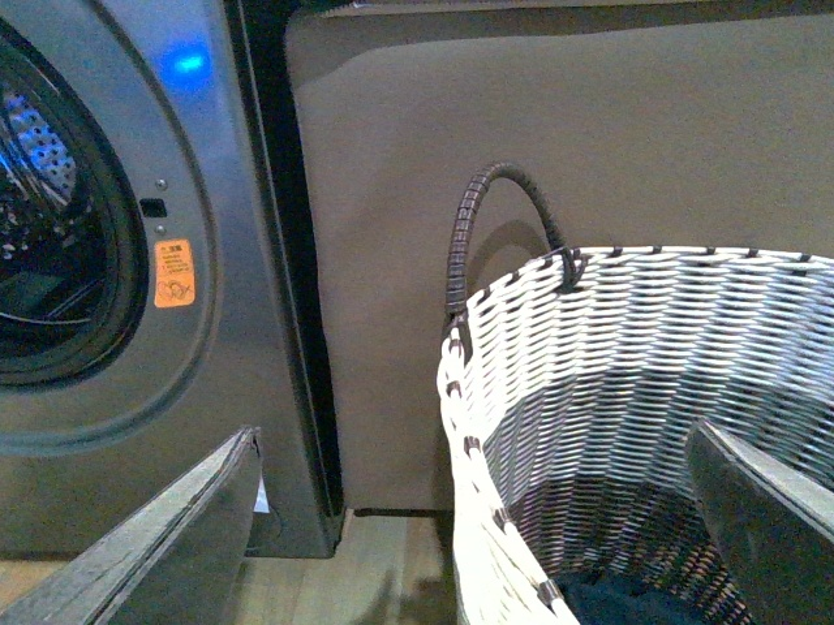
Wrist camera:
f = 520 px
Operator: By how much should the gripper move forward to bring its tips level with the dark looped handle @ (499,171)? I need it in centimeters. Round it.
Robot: 25
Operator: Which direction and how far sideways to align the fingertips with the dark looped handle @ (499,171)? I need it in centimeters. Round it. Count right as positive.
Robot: 4
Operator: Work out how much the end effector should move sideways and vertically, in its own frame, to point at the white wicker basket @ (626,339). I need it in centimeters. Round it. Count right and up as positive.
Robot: 18, -18
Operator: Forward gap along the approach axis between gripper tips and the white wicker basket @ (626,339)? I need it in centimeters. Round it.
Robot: 31
